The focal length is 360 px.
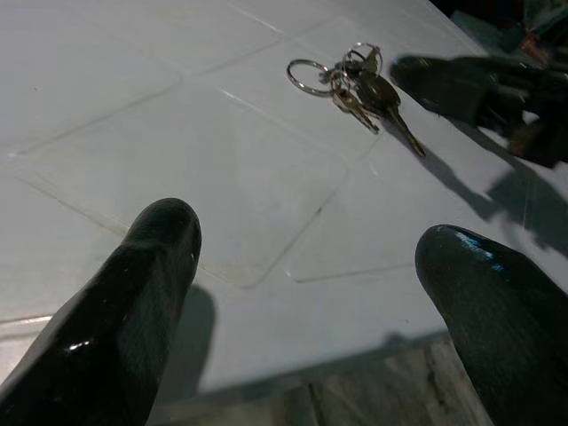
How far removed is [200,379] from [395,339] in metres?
0.08

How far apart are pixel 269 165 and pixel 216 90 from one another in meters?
0.06

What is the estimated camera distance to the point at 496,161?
0.26m

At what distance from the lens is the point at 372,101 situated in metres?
0.25

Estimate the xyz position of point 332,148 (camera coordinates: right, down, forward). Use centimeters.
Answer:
(2.5, -3.9, 20.7)

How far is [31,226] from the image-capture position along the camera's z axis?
0.410 ft

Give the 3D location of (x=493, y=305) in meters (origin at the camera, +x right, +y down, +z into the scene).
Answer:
(0.041, 0.018, 0.072)

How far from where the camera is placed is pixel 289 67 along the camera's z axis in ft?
0.81

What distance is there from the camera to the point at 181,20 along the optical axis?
9.53 inches

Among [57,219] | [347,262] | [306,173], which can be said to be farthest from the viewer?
[306,173]

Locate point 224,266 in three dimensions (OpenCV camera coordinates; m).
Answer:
(-0.024, 0.020, 0.139)

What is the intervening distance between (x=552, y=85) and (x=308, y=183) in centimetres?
12.9

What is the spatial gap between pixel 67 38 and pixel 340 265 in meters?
0.19

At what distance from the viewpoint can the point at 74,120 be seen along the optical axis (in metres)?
0.16

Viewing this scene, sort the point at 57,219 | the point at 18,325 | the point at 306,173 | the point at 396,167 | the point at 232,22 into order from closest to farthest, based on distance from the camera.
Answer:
the point at 18,325 < the point at 57,219 < the point at 306,173 < the point at 396,167 < the point at 232,22

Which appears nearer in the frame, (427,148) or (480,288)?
(480,288)

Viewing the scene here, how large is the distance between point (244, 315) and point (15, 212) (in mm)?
89

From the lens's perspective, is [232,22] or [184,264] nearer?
[184,264]

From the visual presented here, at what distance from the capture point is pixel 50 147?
0.15 metres

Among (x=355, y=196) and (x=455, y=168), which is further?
(x=455, y=168)

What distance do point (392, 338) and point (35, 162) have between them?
0.517 ft

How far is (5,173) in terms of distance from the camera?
13.4cm

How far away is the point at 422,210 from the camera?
7.79 inches
